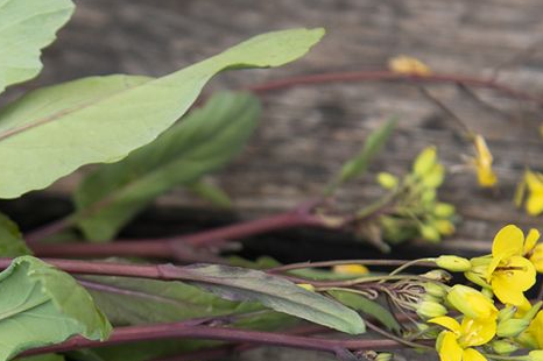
The camera is separated from the yellow flower located at (510, 268) by 37.8 centimeters.
The estimate for the length of the yellow flower located at (510, 268) is 1.8 centimeters.
The cluster of yellow blossoms located at (494, 321) sits 37.3 centimeters from the camera.
The camera depth at the leafy green vegetable located at (89, 114) is 41.0 centimeters.
